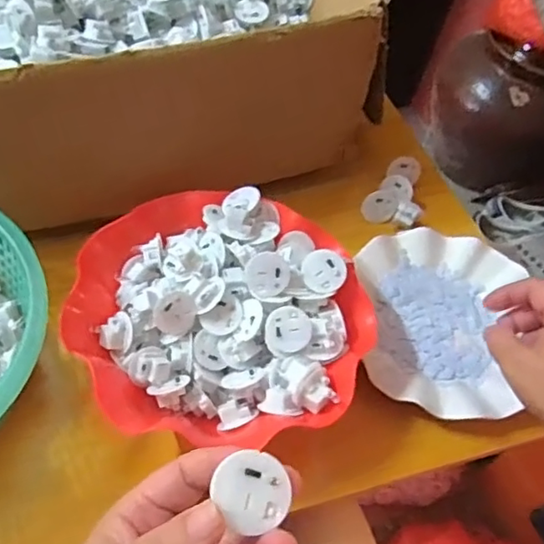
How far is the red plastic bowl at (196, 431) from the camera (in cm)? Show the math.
Edge pixels: (58, 322), (376, 322)
Real size: about 24.6 cm
Size in pixels = 376 - 58 = 318 px
Focal length: about 580 px
Depth = focal length * real size / size in pixels = 580 * 24.6 / 318 = 44.9 cm
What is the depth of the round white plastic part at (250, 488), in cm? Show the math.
Edge pixels: (250, 450), (250, 537)
Real size: about 3.6 cm
Size in pixels = 537 - 450 = 87 px
Depth = focal length * real size / size in pixels = 580 * 3.6 / 87 = 24.0 cm
